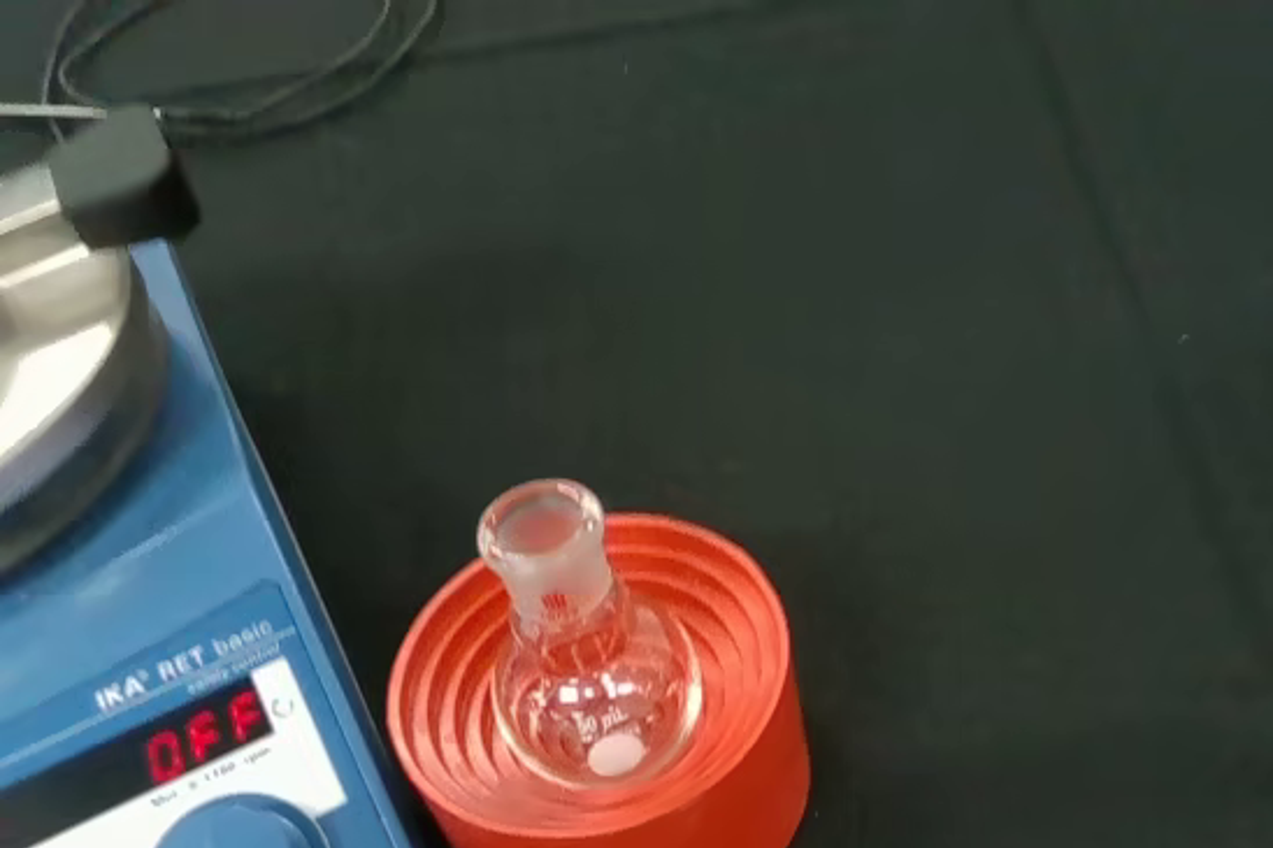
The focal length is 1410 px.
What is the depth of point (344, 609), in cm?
41.0
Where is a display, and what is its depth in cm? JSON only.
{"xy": [177, 744], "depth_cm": 33.0}
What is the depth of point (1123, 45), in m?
0.534
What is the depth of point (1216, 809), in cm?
34.3
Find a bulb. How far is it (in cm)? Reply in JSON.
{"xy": [595, 686], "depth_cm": 31.9}
